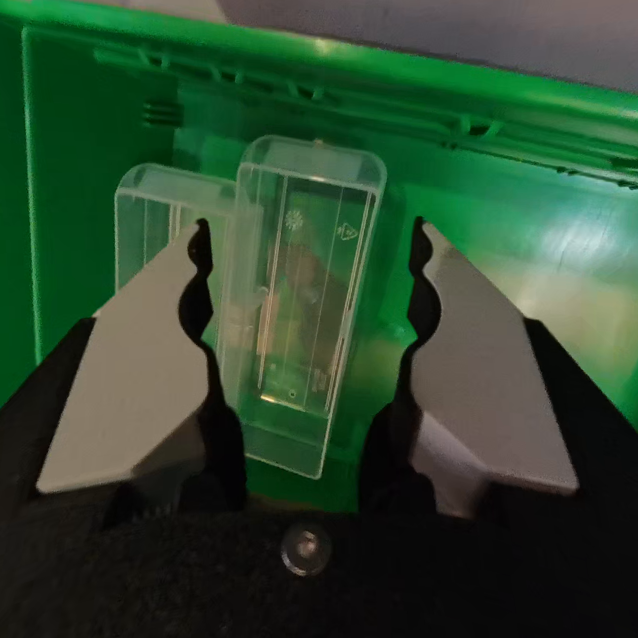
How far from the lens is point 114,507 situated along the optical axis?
0.201ft

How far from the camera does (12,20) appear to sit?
10.3cm

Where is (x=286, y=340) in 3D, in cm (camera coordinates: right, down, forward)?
(-1.9, 1.0, 22.5)

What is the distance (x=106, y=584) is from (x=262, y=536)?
1.8 centimetres

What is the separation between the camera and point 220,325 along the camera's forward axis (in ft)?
0.608

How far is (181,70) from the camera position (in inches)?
4.66

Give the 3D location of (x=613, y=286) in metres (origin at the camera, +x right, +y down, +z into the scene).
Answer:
(0.126, -0.016, 0.177)

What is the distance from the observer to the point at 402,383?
80mm

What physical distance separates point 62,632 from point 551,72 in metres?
0.201

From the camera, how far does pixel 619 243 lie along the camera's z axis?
0.553 ft

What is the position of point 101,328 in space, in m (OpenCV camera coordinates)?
(-0.047, 0.001, 0.088)

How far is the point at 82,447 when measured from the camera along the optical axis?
0.067 meters

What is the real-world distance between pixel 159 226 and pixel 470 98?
167 millimetres

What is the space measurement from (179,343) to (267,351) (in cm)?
14.7

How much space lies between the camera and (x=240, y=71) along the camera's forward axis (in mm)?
99

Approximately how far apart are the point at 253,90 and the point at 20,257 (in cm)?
10.3

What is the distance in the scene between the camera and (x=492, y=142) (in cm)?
13.1

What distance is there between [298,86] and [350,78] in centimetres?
2.4
